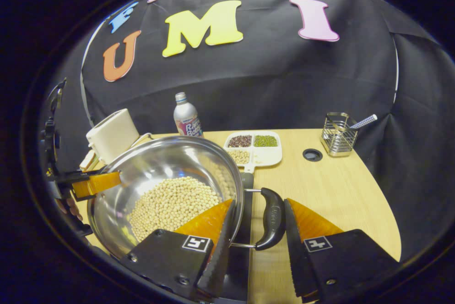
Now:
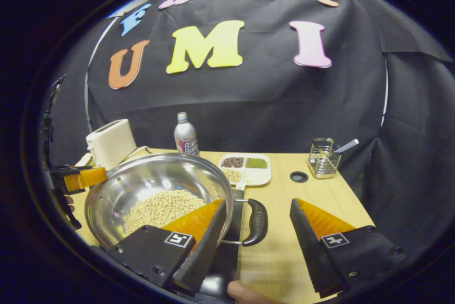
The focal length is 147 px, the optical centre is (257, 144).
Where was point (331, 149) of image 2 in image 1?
[346, 125]
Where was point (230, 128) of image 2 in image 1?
[235, 106]
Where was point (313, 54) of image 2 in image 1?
[319, 28]
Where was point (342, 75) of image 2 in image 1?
[350, 51]
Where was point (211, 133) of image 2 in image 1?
[214, 111]
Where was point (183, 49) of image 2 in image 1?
[178, 32]
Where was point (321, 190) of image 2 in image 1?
[337, 170]
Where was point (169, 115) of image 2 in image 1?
[169, 97]
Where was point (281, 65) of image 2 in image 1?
[285, 38]
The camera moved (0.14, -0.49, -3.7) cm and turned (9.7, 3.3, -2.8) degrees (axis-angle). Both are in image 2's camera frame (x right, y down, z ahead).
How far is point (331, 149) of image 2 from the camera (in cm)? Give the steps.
Match in image 1: (346, 125)
Lens distortion: too large to triangulate
Estimated depth ≈ 42.0 cm
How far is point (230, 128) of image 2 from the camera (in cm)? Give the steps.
Match in image 1: (235, 106)
Lens distortion: too large to triangulate
Estimated depth ≈ 65.5 cm
